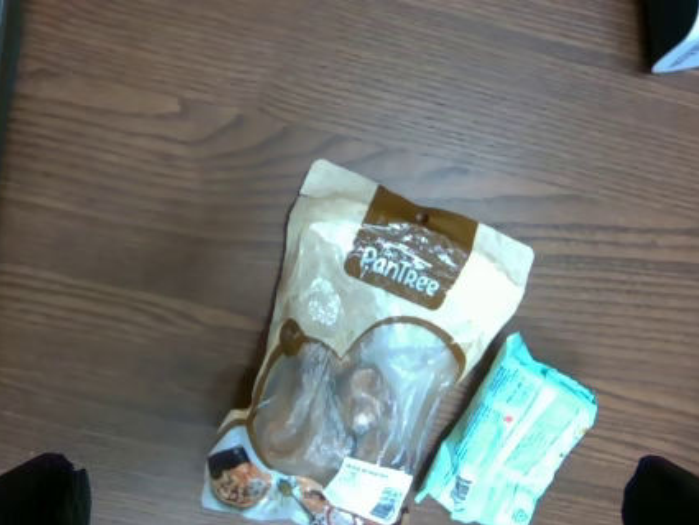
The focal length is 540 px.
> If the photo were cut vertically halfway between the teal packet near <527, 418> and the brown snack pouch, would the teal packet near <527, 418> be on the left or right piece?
Right.
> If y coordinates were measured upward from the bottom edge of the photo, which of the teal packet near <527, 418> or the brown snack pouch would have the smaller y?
The teal packet.
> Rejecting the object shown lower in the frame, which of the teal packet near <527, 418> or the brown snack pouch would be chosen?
The brown snack pouch.
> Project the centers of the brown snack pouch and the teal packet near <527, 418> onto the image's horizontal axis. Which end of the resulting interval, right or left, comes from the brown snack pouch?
Left.
